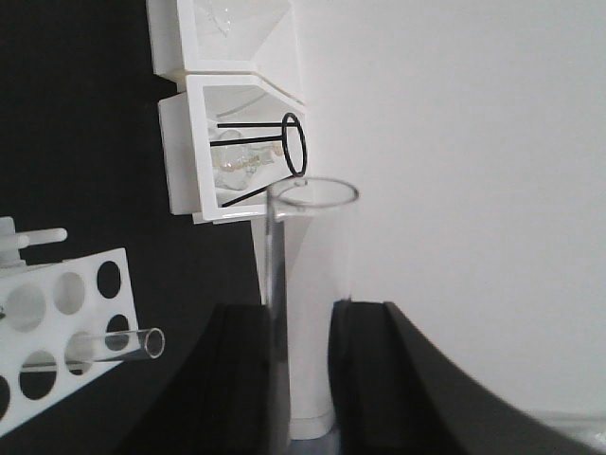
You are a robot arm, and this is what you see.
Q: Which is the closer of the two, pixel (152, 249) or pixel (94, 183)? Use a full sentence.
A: Weighing pixel (152, 249) against pixel (94, 183) for camera distance, the nearer is pixel (94, 183).
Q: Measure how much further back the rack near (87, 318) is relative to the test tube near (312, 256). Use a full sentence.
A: Relative to the camera, the rack near (87, 318) is deeper than the test tube near (312, 256) by 5.4 inches.
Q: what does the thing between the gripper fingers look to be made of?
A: It looks like clear glass or transparent plastic.
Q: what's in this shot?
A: A clear tube is held upright in front of the dark gripper, with a white holed rack at lower left and white open trays or boxes behind, one of which has clear pieces in it.
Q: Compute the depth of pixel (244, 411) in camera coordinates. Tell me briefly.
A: Measured from the camera, pixel (244, 411) is 3.1 inches away.
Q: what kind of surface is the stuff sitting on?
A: It's a plain, dark, nearly black surface.
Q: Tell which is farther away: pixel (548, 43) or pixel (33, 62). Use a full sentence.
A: Between pixel (548, 43) and pixel (33, 62), the one lying at greater depth is pixel (548, 43).
